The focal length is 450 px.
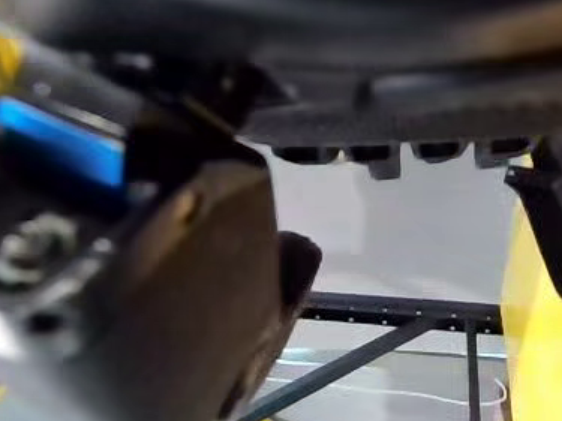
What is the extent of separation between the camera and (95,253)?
52mm

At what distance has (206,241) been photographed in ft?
0.207

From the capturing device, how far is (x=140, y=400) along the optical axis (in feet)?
0.208

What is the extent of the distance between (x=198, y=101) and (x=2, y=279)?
0.029m

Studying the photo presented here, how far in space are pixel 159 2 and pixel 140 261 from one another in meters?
0.027

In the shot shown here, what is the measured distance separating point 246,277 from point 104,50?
0.123ft

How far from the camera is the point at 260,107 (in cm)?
7.0

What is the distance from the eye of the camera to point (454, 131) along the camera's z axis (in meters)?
0.071

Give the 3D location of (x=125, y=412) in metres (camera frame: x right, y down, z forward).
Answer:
(-0.020, 0.027, 0.063)

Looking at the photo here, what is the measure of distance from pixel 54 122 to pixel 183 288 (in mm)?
24

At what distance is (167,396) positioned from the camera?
2.63 inches

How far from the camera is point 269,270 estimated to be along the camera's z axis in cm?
8.2

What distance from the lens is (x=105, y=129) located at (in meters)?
0.055

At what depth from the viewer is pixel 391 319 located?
2.544ft

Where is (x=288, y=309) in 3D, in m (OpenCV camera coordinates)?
(0.002, 0.021, 0.095)

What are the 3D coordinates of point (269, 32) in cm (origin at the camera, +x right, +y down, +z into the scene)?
(-0.1, -1.8, 4.9)

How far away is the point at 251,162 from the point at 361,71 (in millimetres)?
23
